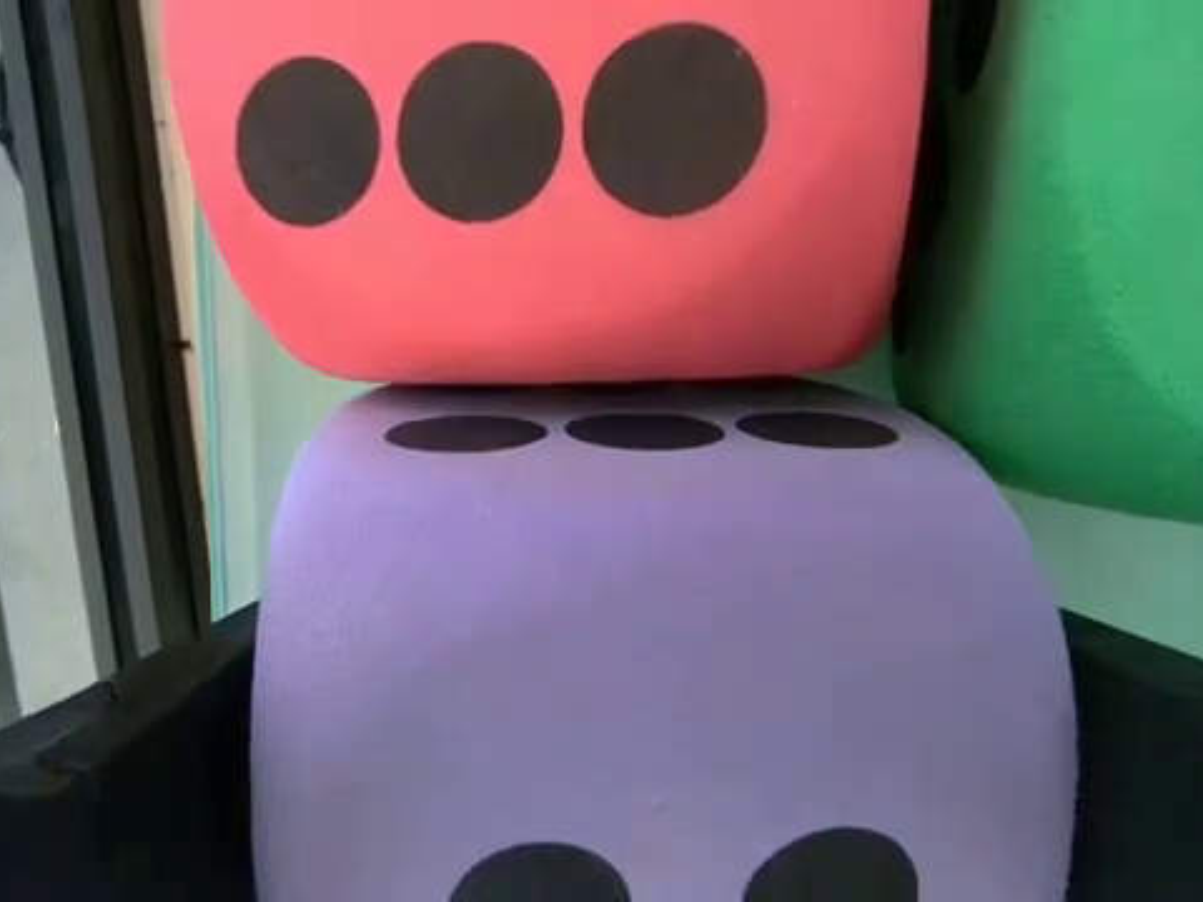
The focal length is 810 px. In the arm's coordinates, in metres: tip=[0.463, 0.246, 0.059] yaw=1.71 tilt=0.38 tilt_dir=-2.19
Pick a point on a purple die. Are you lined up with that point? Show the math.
Purple die: at (665, 655)
Spot straight below the gripper: (633, 600)
Offset right in the picture: about 0.011 m
Offset up in the picture: about 0.009 m (measured parallel to the ground, though from here the point appears below the landing spot)
Picture right, in the arm's axes = (cos(yaw), sin(yaw)) = (cos(1.71), sin(1.71)) = (-0.139, 0.990)
Picture up, in the arm's axes = (-sin(yaw), cos(yaw)) = (-0.990, -0.139)
Move = offset right * picture right + offset up * picture up = 0.011 * (-0.139, 0.990) + 0.009 * (-0.990, -0.139) = (-0.010, 0.010) m
Target = tip + move = (0.463, 0.246) + (-0.010, 0.010) = (0.453, 0.256) m
Distance to move = sqrt((-0.010)^2 + 0.010^2) = 0.014 m
Lined up (within 0.02 m)? 0.014 < 0.02, so yes
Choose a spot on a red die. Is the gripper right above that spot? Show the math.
Red die: at (540, 186)
Spot straight below the gripper: (633, 600)
Offset right in the picture: about -0.001 m
Offset up in the picture: about 0.047 m
Picture right, in the arm's axes = (cos(yaw), sin(yaw)) = (cos(1.71), sin(1.71)) = (-0.139, 0.990)
Picture up, in the arm's axes = (-sin(yaw), cos(yaw)) = (-0.990, -0.139)
Move = offset right * picture right + offset up * picture up = -0.001 * (-0.139, 0.990) + 0.047 * (-0.990, -0.139) = (-0.046, -0.008) m
Target = tip + move = (0.463, 0.246) + (-0.046, -0.008) = (0.417, 0.238) m
Distance to move = sqrt((-0.046)^2 + (-0.008)^2) = 0.047 m
Lined up (within 0.02 m)? 0.047 >= 0.02, so no
